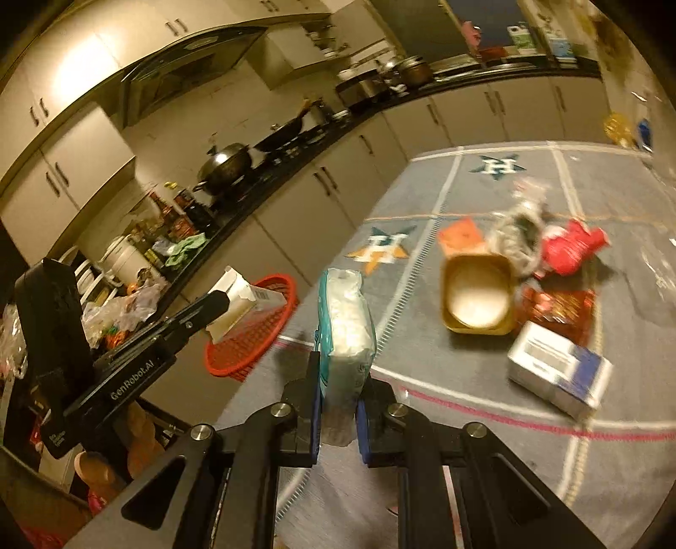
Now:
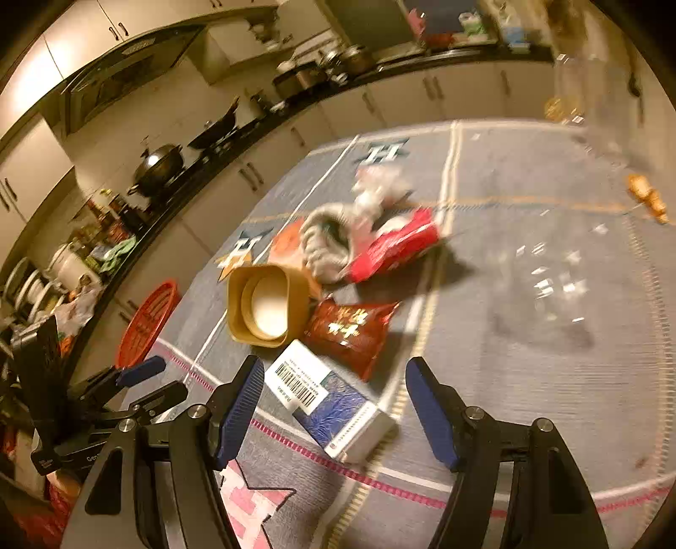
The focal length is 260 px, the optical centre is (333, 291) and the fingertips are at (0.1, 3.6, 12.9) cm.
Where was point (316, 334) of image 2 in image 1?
[542, 318]
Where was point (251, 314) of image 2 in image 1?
[453, 304]
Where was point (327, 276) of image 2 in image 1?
[519, 270]
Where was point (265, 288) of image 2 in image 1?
[468, 279]
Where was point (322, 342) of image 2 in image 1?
[550, 324]
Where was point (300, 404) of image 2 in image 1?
[558, 373]
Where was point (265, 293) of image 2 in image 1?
[470, 283]
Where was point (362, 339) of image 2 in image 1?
[581, 319]
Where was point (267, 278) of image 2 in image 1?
[473, 269]
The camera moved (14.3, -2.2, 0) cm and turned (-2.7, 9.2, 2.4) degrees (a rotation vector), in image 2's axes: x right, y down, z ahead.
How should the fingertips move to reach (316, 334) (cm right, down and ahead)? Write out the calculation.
Same point in image 1: (542, 318)
Lens distortion: too large to triangulate
Depth ~ 17.3 cm
Right of the camera = (x - centre x) * depth / focal length = (316 - 333) * 17.3 / 260 = -1.1 cm
Down from the camera = (y - centre y) * depth / focal length = (334 - 291) * 17.3 / 260 = 2.9 cm
From the fingertips = (right, down, depth) - fingertips = (-1.1, 2.9, 17.3) - (0.1, 3.6, 12.9) = (-1.2, -0.7, 4.4) cm
Between the fingers? no
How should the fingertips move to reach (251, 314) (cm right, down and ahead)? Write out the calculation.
Same point in image 1: (453, 304)
Lens distortion: too large to triangulate
Depth ~ 22.0 cm
Right of the camera ~ -7.2 cm
Down from the camera ~ 2.1 cm
From the fingertips = (right, down, depth) - fingertips = (-7.2, 2.1, 22.0) - (0.1, 3.6, 12.9) = (-7.3, -1.5, 9.1) cm
Between the fingers? no
